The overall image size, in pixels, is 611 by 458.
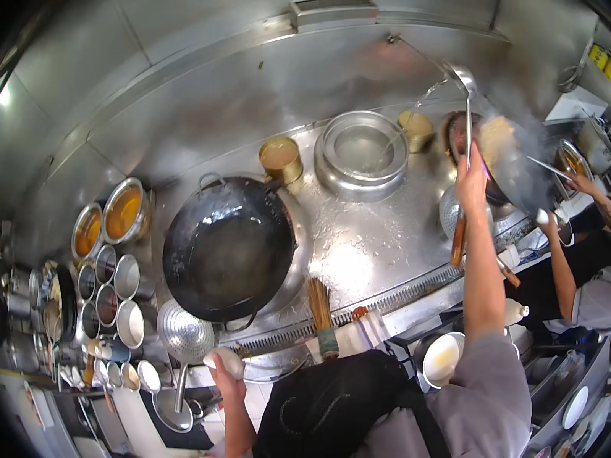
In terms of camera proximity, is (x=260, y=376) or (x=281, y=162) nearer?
(x=260, y=376)

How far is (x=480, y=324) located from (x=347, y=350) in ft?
1.447

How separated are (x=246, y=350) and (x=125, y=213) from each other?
809 millimetres

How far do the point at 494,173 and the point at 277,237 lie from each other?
830 mm

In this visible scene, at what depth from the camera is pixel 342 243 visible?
2.710 ft

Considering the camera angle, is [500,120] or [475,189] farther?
[500,120]

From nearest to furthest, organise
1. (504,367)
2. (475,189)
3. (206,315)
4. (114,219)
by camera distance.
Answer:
1. (504,367)
2. (475,189)
3. (206,315)
4. (114,219)

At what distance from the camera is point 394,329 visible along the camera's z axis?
2.115 feet

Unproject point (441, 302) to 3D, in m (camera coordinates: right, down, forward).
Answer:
(0.458, 0.253, 0.677)

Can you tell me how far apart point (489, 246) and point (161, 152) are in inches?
46.90

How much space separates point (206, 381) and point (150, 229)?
0.664 metres

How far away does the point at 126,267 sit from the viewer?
70.4cm

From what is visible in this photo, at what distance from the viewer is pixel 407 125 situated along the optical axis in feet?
2.763

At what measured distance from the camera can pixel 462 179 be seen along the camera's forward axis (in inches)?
15.79

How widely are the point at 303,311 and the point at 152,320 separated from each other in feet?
1.941

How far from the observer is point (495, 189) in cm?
58.5

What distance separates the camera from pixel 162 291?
0.840 m

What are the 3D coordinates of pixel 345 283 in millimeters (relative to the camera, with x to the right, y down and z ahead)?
(138, 188, 789)

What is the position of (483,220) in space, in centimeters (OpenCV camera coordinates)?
(34.2, -1.6, 35.8)

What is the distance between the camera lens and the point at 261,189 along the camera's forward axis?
2.508 ft

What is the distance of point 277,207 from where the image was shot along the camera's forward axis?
0.725m

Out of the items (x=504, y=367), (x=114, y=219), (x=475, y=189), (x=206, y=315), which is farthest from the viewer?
(x=114, y=219)
